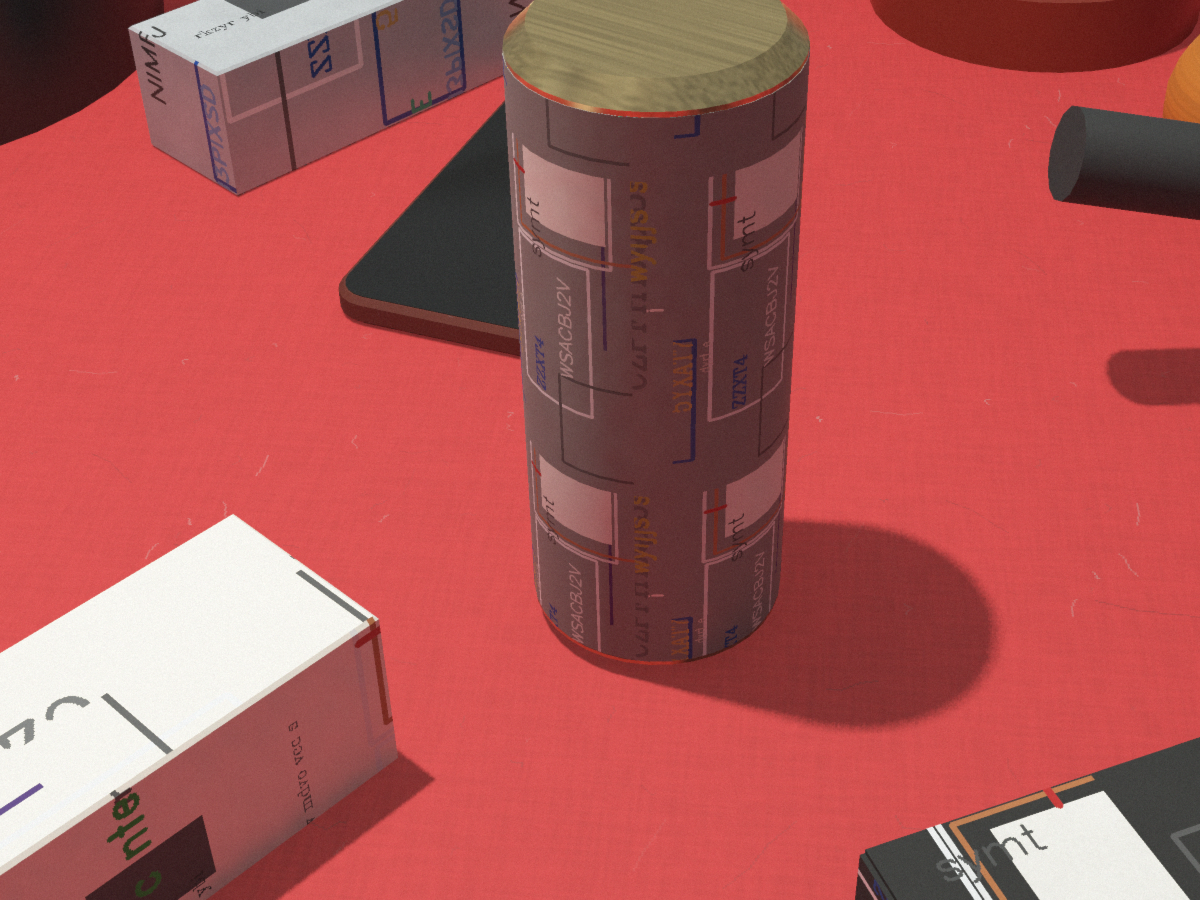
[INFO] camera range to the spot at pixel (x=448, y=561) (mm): 397
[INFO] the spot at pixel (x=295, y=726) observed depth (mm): 322
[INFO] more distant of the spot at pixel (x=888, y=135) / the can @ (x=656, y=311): spot at pixel (x=888, y=135)
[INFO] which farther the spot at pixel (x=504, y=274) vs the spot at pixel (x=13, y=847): spot at pixel (x=504, y=274)
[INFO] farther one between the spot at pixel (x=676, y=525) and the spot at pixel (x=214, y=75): spot at pixel (x=214, y=75)
